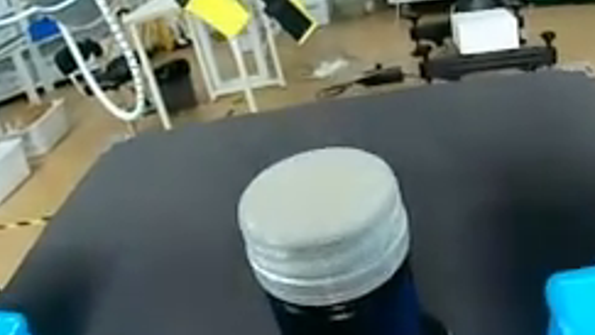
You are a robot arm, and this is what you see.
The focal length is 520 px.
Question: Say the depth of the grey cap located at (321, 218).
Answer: 0.115 m.

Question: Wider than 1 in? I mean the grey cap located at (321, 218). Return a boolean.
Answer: True

